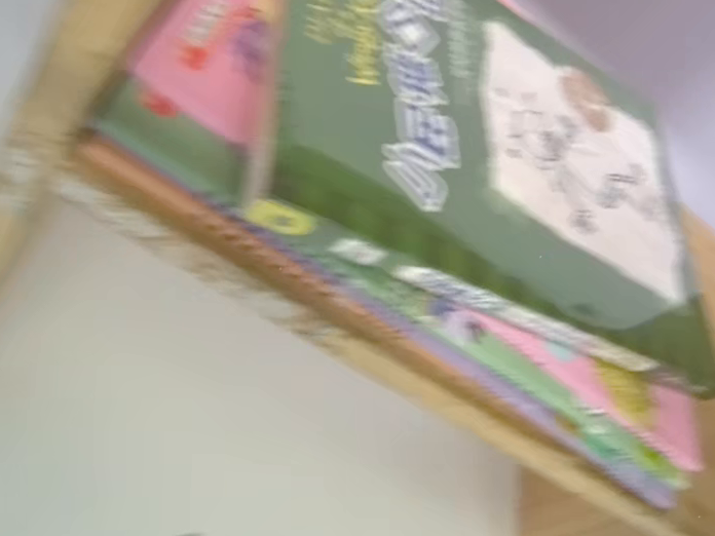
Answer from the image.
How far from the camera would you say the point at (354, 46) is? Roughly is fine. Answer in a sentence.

From the lens, the point at (354, 46) is about 22 cm away.

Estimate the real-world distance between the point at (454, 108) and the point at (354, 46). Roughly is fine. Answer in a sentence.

Between the point at (454, 108) and the point at (354, 46), the distance is 4 cm.

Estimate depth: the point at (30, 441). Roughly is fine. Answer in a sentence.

The point at (30, 441) appears at a camera distance of 36 cm.

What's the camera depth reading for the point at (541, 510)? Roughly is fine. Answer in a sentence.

The distance from the camera to the point at (541, 510) is 49 cm.

